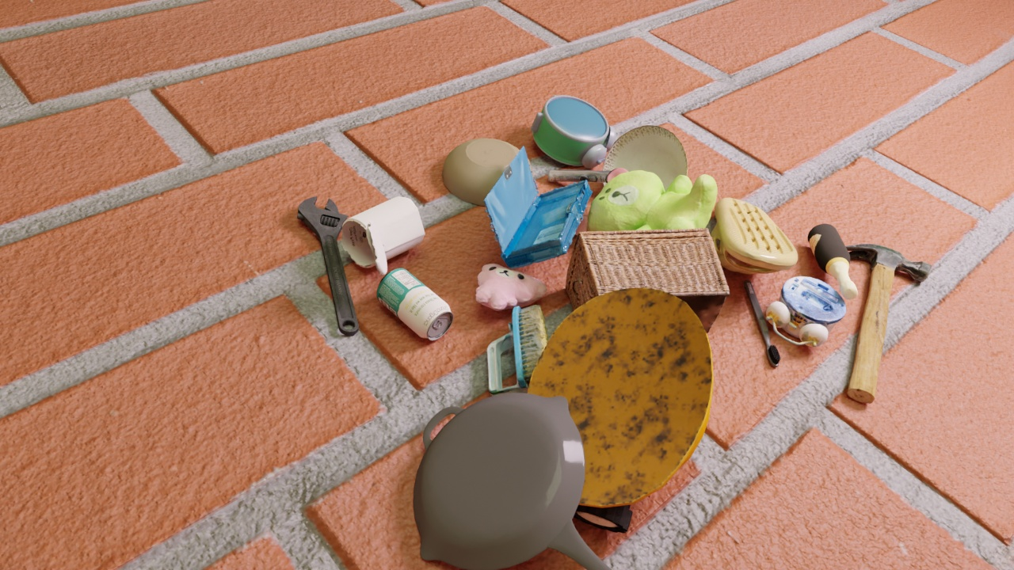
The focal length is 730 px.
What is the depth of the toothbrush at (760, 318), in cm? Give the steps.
Edge pixels: (748, 280), (776, 366)
Physical span parallel to the image plane ≈ 12.9 cm
Apparent span = √((776 - 748)² + (366 - 280)²) = 90 px
Depth = focal length × physical span / apparent span = 730 × 12.9 / 90 = 104.6 cm
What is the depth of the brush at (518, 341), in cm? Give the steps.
Edge pixels: (536, 304), (494, 394)
Physical span parallel to the image plane ≈ 12.4 cm
Apparent span = √((536 - 494)² + (394 - 304)²) = 99 px
Depth = focal length × physical span / apparent span = 730 × 12.4 / 99 = 91.4 cm
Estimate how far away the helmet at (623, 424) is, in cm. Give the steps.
Edge pixels: (620, 290), (620, 530)
Physical span parallel to the image plane ≈ 26.8 cm
Apparent span = 530 - 290 = 240 px
Depth = focal length × physical span / apparent span = 730 × 26.8 / 240 = 81.5 cm
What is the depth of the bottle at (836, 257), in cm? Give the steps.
Edge pixels: (815, 226), (855, 297)
Physical span parallel to the image plane ≈ 12.2 cm
Apparent span = √((855 - 815)² + (297 - 226)²) = 81 px
Depth = focal length × physical span / apparent span = 730 × 12.2 / 81 = 110.0 cm
